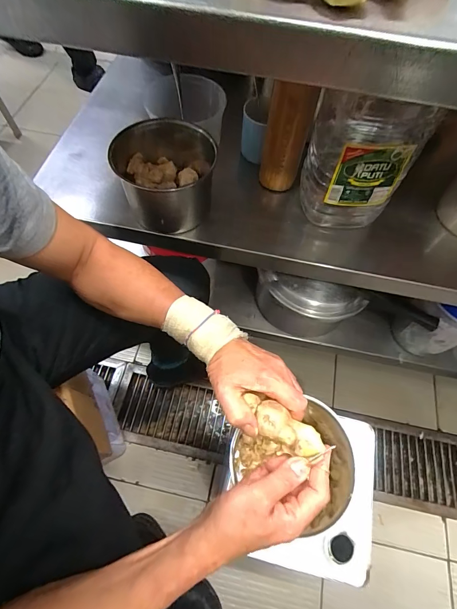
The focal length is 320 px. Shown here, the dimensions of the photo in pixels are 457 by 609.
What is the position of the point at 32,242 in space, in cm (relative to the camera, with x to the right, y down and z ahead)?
(-21.0, -6.7, 34.1)

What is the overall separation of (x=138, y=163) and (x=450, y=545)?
1.136 m

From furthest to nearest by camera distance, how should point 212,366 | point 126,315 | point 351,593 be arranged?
point 351,593 → point 126,315 → point 212,366

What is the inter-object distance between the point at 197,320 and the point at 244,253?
0.174 metres

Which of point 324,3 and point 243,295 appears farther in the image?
point 243,295

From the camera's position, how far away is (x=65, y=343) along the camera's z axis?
0.475 m

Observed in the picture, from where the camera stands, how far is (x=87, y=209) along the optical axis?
546 millimetres

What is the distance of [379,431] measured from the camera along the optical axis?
3.069 feet

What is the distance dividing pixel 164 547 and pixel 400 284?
1.615 ft

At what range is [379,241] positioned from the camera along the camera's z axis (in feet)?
1.827

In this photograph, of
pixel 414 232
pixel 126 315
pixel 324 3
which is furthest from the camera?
pixel 414 232

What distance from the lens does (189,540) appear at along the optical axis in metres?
0.311

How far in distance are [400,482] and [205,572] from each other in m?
0.816

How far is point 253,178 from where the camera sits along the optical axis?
630mm

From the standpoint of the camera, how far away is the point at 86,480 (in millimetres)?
453

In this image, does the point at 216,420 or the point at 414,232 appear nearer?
the point at 414,232

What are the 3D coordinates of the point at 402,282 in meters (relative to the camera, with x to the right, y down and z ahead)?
(0.287, -0.036, 0.524)

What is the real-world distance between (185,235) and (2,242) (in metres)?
0.272

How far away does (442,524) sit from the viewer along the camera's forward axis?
82.6cm

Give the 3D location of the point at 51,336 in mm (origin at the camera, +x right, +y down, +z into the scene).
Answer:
(-262, 48, 470)

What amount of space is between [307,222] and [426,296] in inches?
9.34

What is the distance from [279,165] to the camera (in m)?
0.534

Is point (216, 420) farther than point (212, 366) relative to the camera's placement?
Yes
